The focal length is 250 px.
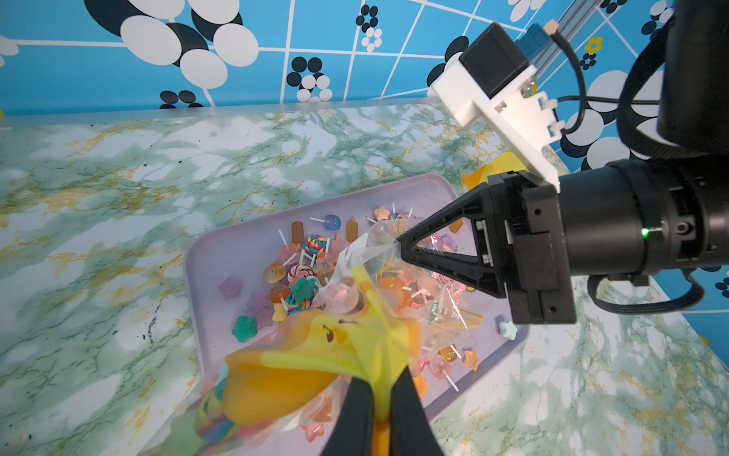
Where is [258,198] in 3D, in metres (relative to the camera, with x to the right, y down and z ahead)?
(-0.157, -0.020, 0.339)

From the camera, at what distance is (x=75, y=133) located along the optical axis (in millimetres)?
304

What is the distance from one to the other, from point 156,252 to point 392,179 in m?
0.320

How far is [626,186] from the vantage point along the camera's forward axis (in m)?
0.124

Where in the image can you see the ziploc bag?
(355, 339)

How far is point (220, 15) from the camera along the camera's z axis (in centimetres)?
32.3

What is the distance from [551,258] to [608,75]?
69.8cm

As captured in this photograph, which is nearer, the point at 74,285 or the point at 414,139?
the point at 74,285

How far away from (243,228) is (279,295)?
0.090 m

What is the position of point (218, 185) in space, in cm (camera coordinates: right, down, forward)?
(-20.5, -3.5, 33.0)

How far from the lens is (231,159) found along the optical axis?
352mm

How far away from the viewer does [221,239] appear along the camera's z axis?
11.70 inches

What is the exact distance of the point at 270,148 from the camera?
381 mm

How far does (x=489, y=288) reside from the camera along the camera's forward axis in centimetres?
16.0

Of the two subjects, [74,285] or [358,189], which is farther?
[358,189]

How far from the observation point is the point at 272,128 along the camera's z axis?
0.399 meters

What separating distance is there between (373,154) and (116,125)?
34.7 cm

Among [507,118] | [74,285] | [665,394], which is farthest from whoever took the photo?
[665,394]
